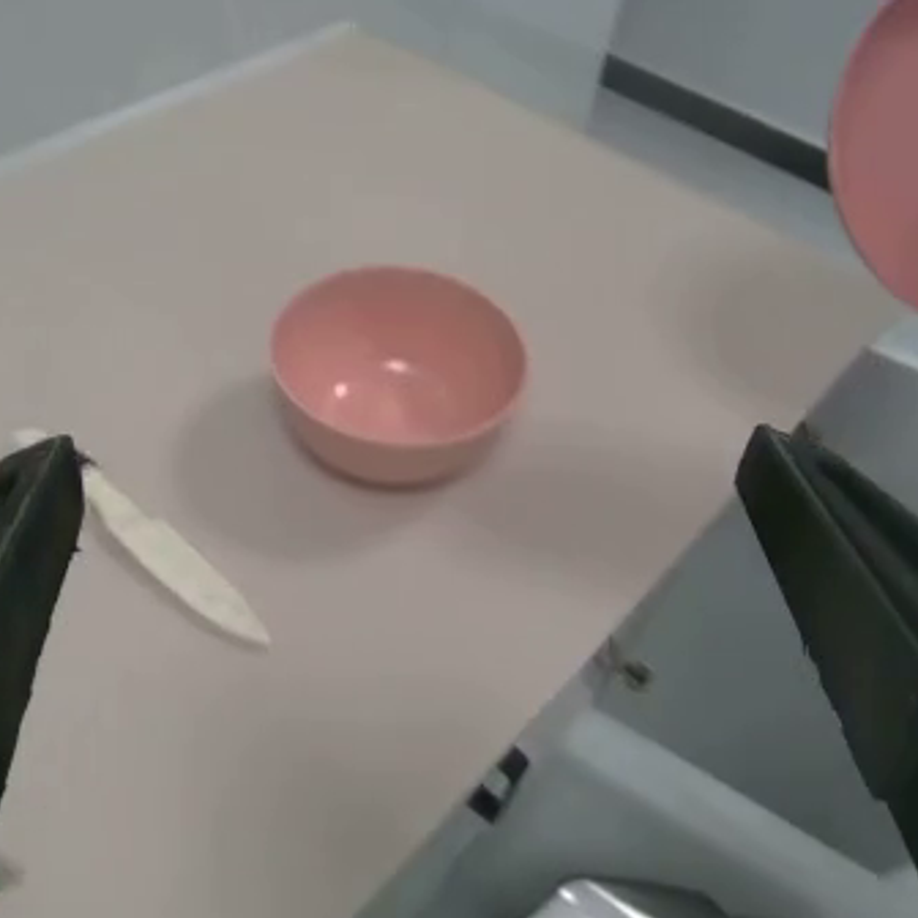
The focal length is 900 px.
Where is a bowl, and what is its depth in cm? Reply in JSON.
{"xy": [400, 370], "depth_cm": 57.1}
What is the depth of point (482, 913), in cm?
111.0
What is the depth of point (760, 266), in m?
0.73
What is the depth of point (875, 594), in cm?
9.6
